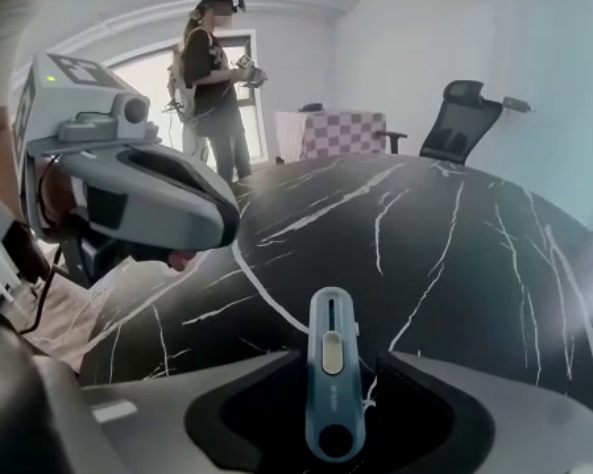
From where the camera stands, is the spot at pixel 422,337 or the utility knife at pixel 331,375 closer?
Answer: the utility knife at pixel 331,375
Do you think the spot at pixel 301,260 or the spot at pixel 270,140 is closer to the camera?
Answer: the spot at pixel 301,260
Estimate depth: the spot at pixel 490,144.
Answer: 37.0 in
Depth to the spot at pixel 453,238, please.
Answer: 7.4 in
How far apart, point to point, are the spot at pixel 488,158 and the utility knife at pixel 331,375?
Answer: 69.4 in
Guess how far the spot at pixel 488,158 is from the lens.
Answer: 39.1 in
